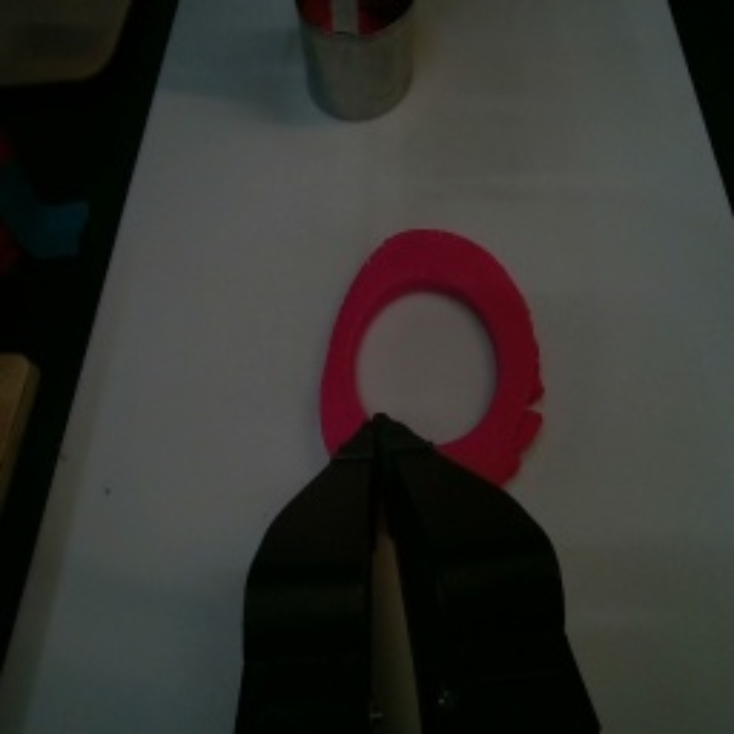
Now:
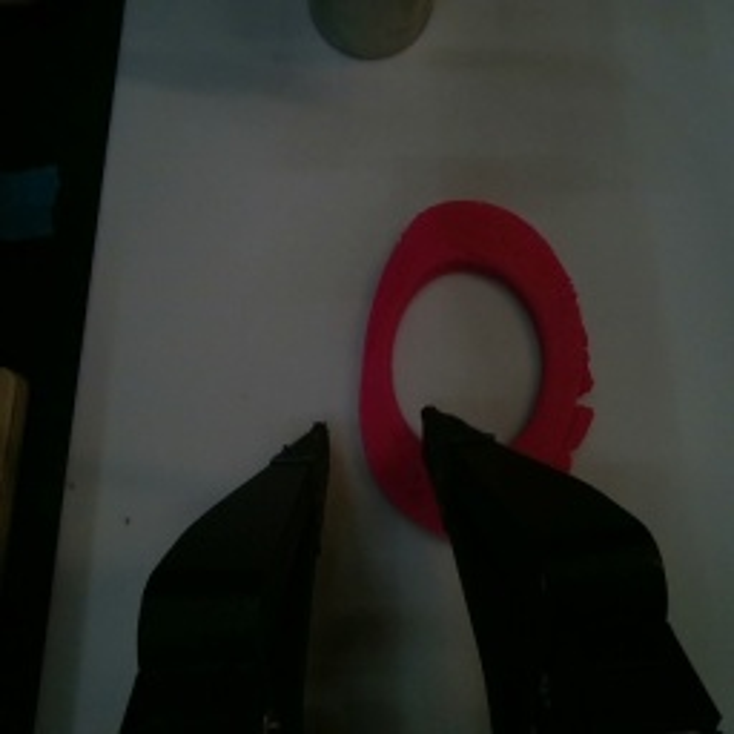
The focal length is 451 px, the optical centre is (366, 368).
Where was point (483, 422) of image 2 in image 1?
[431, 428]
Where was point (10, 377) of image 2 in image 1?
[24, 363]
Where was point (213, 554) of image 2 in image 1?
on the gripper
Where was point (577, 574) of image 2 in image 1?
on the gripper
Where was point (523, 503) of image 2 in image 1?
on the gripper
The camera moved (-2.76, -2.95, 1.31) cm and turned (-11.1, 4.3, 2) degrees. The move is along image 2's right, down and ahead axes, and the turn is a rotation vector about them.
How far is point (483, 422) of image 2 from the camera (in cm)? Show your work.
Same point in image 1: (431, 428)
Lens distortion: small, but non-square pixels can throw off triangulation
Depth by eye ~ 14.9 cm
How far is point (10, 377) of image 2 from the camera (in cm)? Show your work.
Same point in image 1: (24, 363)
Lens distortion: small
Corrected for the turn = (24, 363) rotated by (11.1, -4.3, -2) degrees = (-42, 285)
Disparity in y = 285 - 377 = -92 px
Pixels from centre = 285 - 368 = -83 px
Depth = (focal length * move down - pixels from centre * move ahead) / disparity = (451 * (-2.95) - (-83) * 1.31) / (-92) = (-1330.45 - (-108.73)) / (-92) = -1221.72 / (-92) = 13.3 cm
